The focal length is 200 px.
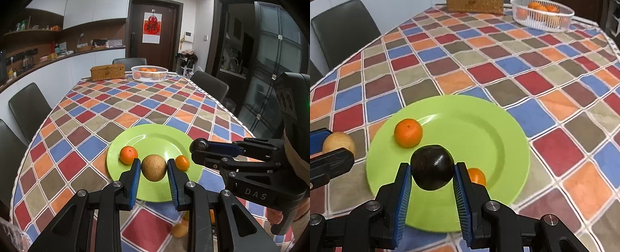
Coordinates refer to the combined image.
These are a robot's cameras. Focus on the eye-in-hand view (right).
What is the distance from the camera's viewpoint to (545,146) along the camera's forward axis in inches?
11.04

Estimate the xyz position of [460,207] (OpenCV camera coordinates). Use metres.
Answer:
(-0.001, 0.041, 0.095)

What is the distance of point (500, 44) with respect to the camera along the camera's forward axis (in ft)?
1.702

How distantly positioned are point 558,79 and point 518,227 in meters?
0.402

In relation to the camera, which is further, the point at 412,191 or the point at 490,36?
the point at 490,36

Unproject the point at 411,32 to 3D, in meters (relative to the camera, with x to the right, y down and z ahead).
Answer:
(-0.179, -0.330, 0.626)

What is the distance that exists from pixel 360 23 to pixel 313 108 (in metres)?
0.797

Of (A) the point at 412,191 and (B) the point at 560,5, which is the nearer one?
(A) the point at 412,191

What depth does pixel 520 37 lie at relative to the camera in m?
0.560

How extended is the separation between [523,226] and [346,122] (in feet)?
1.165

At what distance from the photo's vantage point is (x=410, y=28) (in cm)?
66.7

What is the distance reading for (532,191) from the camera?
9.20 inches

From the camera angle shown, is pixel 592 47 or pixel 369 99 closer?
pixel 369 99

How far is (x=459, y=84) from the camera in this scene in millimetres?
388

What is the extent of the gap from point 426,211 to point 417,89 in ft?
0.831

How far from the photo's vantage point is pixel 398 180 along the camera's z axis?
9.8 centimetres

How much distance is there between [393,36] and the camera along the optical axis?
62.4 centimetres

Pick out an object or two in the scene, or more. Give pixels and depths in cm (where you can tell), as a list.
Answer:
- smaller orange (476, 176)
- larger orange (408, 132): 26.3 cm
